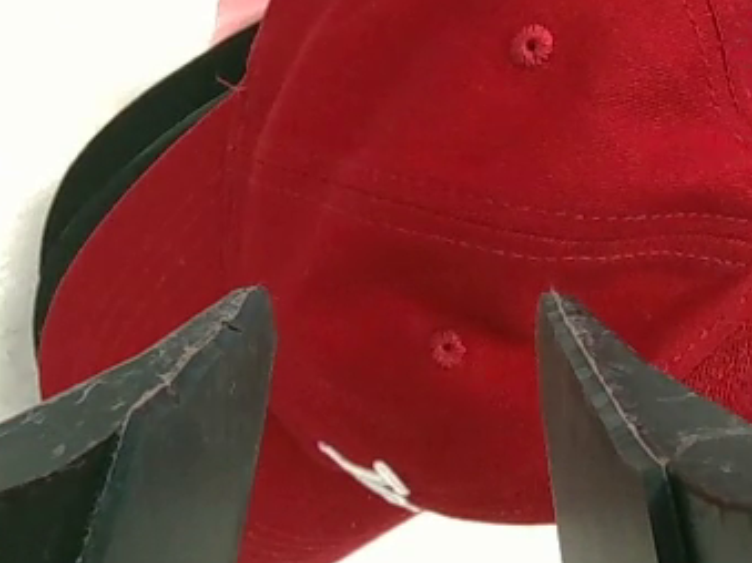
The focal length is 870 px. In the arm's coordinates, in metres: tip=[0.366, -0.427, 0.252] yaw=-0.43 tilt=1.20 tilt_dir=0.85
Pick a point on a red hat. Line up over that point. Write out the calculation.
Red hat: at (562, 60)
Going straight down, the gripper lands at: (68, 364)
Error right in the picture ≈ 0.032 m
Error up in the picture ≈ 0.052 m
Picture right, in the arm's axes = (cos(yaw), sin(yaw)) = (cos(-0.43), sin(-0.43)) = (0.909, -0.417)
Picture up, in the arm's axes = (-sin(yaw), cos(yaw)) = (0.417, 0.909)
Move = error right × picture right + error up × picture up = 0.032 × (0.909, -0.417) + 0.052 × (0.417, 0.909) = (0.051, 0.034) m
Target = tip + move = (0.366, -0.427) + (0.051, 0.034) = (0.417, -0.393) m
Distance to move = √(0.051² + 0.034²) = 0.061 m
Lined up before moving (within 0.02 m)? 0.061 ≥ 0.02, so no
